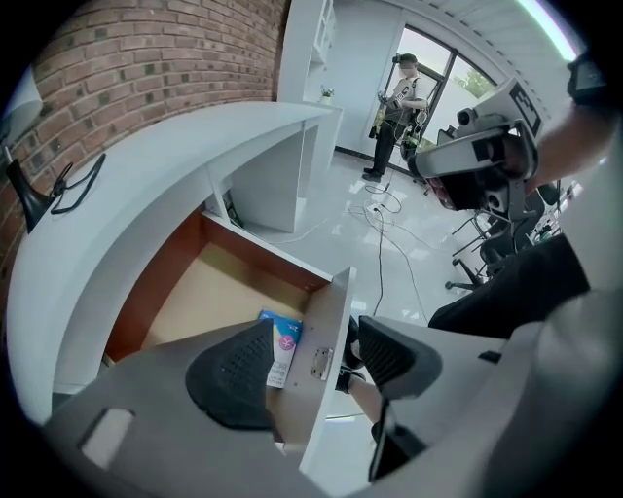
Ranking point (248, 289) and point (338, 214) by distance from the camera, which comes out farther? Point (338, 214)
How much distance separates the camera from point (176, 255) (cm)? Roughly is fine. Approx. 21cm
Quick one: point (371, 158) or point (302, 229), which is farther out from the camera? Point (371, 158)
Where along the depth axis is point (211, 231), counting from the camera (cm)? Roughly is fine. Approx. 26cm
Depth reading at point (355, 164) (cm)? Roughly is fine. Approx. 199cm
What's the 3D distance point (248, 289) to point (371, 158) (cm)? Roughly is fine. Approx. 275cm
